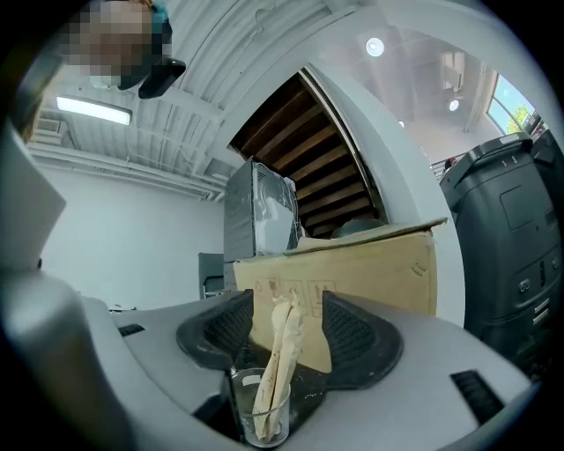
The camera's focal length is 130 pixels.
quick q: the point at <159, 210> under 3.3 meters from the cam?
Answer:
Yes
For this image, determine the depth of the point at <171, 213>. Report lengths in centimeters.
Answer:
201.9 centimeters
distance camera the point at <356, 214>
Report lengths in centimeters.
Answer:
204.0 centimeters
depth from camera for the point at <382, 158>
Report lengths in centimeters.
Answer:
53.2 centimeters
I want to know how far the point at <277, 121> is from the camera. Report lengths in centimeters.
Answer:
135.6 centimeters
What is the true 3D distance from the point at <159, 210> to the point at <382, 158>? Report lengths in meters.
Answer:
3.022 meters
